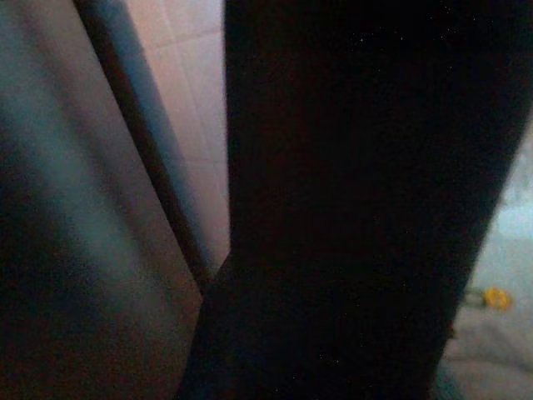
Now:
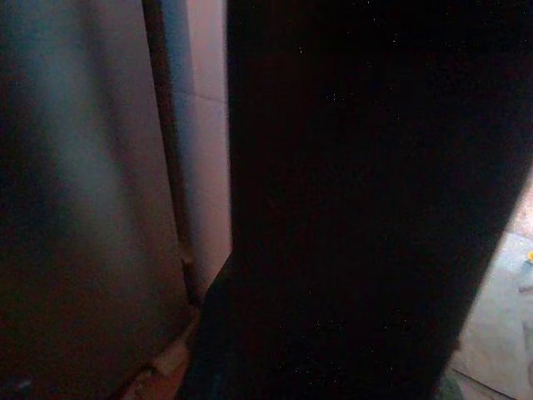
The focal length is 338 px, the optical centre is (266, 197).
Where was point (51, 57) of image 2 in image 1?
[45, 179]
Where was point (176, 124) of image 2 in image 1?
[176, 196]
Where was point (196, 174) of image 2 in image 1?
[206, 237]
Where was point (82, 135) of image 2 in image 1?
[88, 237]
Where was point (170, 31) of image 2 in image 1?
[149, 117]
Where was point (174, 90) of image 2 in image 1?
[166, 166]
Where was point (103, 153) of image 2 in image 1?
[112, 247]
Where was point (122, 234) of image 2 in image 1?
[148, 315]
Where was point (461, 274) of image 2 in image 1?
on the gripper
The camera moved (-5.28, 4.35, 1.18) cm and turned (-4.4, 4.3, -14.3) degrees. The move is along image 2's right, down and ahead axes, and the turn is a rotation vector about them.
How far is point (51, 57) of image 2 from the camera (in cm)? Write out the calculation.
Match in image 1: (45, 179)
Lens distortion: small
Without the rotation = (45, 179) rotated by (4.4, -4.3, 14.3) degrees = (19, 90)
Shift in y = 90 - 57 = 33 px
Pixels from centre = 90 - 197 = -107 px
Depth = (focal length * move down - pixels from centre * move ahead) / shift = (338 * 4.35 - (-107) * 1.18) / 33 = (1470.3 - (-126.26)) / 33 = 1596.56 / 33 = 48.4 cm
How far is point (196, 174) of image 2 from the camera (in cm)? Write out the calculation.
Match in image 1: (206, 237)
Lens distortion: small
Without the rotation = (206, 237) rotated by (4.4, -4.3, 14.3) degrees = (175, 192)
Shift in x = 175 - 196 = -21 px
Pixels from centre = 175 - 266 = -91 px
Depth = (focal length * move right - pixels from centre * move ahead) / shift = (338 * (-5.28) - (-91) * 1.18) / (-21) = (-1784.64 - (-107.38)) / (-21) = -1677.26 / (-21) = 79.9 cm
